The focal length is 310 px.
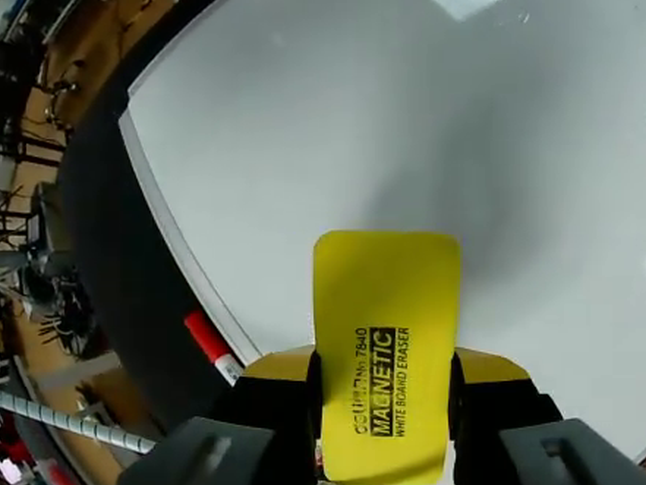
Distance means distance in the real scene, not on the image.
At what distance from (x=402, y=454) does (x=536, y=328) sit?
120 mm

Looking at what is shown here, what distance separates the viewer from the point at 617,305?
13.0 cm

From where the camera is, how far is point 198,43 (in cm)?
20.8

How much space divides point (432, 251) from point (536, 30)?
19.0 centimetres

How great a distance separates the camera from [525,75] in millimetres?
143

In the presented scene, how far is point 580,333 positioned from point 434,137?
0.519 feet

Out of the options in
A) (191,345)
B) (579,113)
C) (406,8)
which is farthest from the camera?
(191,345)

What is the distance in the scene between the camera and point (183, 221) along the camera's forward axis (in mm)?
208

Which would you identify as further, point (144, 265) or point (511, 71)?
point (144, 265)

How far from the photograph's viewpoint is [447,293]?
89mm

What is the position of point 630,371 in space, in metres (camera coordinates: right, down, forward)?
(0.214, 0.105, 0.125)

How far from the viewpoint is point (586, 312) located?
0.138 metres

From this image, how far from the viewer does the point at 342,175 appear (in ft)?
0.579

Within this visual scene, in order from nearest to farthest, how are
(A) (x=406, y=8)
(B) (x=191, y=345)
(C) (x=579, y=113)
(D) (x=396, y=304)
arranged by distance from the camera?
1. (D) (x=396, y=304)
2. (C) (x=579, y=113)
3. (A) (x=406, y=8)
4. (B) (x=191, y=345)

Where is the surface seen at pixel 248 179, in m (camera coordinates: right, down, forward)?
(-0.049, -0.039, 0.193)

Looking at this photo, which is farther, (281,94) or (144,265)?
(144,265)

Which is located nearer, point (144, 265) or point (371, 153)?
point (371, 153)

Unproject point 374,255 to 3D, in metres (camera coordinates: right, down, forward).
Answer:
(0.016, 0.004, 0.094)

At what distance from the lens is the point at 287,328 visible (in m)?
0.189

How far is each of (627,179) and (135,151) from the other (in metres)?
0.379

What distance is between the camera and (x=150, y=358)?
232 millimetres

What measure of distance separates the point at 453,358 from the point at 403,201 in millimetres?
98

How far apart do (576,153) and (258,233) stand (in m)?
0.208
